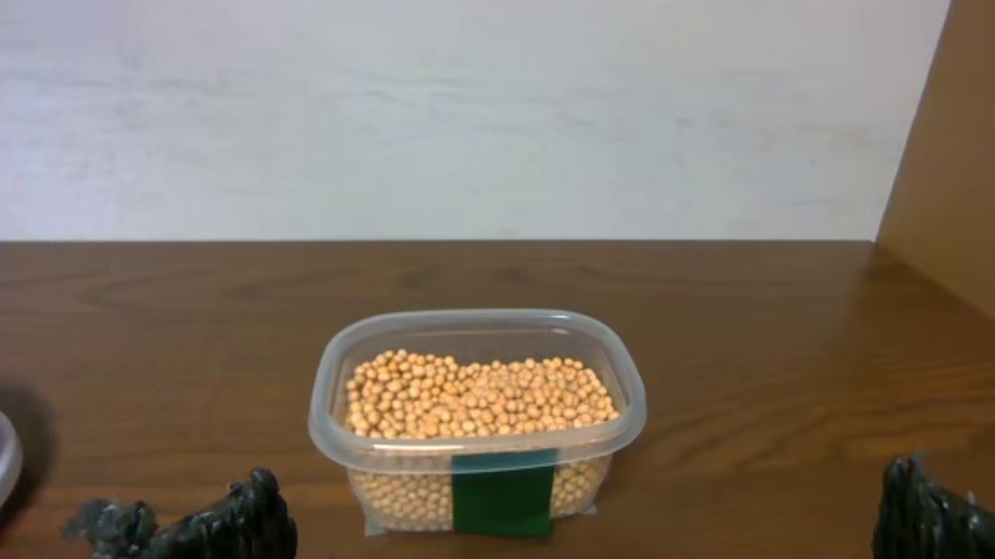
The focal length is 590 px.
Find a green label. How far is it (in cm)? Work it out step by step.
Location: (498, 498)
Edge pixels: (453, 493), (551, 493)
Size in pixels = 551 - 453 = 98 px
Physical size ≈ 4.5 cm
Depth = focal length × physical size / size in pixels = 590 × 4.5 / 98 = 27.1 cm
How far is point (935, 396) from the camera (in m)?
0.430
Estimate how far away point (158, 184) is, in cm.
52.2
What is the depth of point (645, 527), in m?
0.307
